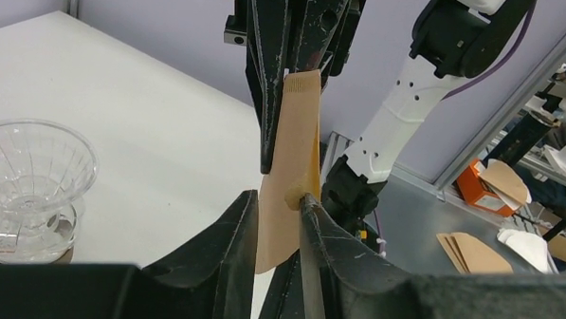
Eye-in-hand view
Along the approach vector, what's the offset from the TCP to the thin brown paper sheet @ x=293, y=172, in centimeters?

Something like 2.2 centimeters.

